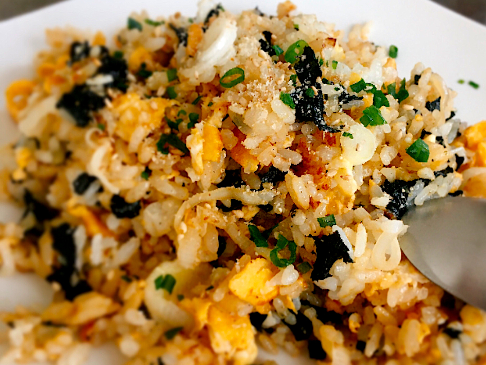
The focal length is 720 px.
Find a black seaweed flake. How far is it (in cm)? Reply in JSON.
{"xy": [67, 262], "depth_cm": 25.4}
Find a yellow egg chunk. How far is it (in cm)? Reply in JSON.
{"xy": [254, 282], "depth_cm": 22.0}
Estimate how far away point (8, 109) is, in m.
0.285
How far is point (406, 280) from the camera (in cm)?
22.6
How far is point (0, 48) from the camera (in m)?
0.297
